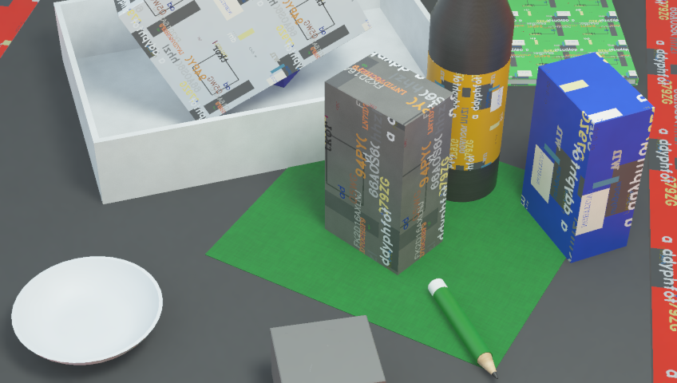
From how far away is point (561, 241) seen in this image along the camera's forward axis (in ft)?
3.831

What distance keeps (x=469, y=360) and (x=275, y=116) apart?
0.315 m

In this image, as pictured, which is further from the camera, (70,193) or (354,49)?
(354,49)

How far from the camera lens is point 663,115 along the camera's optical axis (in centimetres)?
240.7

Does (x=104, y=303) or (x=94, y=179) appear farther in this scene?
(x=94, y=179)

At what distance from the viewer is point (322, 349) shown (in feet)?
3.292

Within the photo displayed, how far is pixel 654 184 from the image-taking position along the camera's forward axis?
2247 millimetres

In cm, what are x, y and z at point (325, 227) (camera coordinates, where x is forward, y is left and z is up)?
(119.4, 1.2, -3.4)

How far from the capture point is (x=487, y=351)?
105.8 centimetres

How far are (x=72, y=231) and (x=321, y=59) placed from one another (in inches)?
14.55

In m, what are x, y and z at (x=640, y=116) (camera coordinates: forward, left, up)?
(1.076, -0.258, 0.064)

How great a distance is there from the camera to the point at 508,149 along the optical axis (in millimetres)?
1294

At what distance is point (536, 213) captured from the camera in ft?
3.944

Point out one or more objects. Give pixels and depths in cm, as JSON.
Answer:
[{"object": "bowl", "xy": [87, 309], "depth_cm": 110.9}]

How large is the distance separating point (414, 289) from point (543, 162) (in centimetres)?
16.8

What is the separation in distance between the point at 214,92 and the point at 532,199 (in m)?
0.338

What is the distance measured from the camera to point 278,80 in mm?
1294

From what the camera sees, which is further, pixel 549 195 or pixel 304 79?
pixel 304 79
